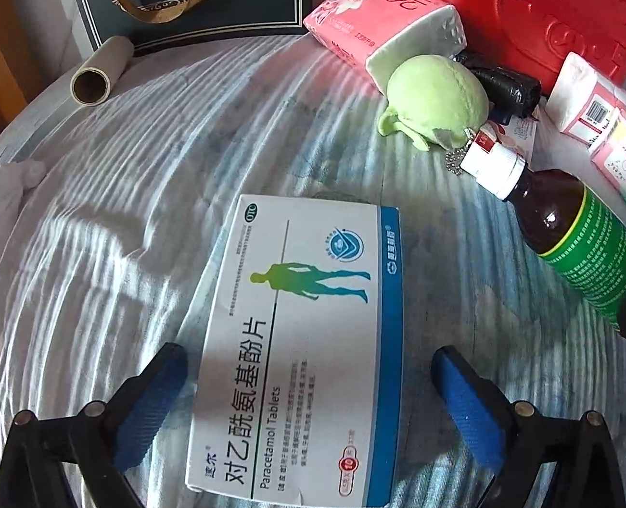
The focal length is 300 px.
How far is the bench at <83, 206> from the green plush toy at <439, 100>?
The distance is about 21.3 cm.
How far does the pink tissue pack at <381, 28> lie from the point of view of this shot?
Approximately 15.0 cm.
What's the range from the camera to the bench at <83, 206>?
Depth: 13.6 cm.
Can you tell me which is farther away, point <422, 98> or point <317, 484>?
Point <422, 98> is more distant.
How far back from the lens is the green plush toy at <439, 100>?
I'd say 13.4 cm.
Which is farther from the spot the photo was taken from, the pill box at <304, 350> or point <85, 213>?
Point <85, 213> is further.
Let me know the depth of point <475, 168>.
Somewhere near 14.4 cm.
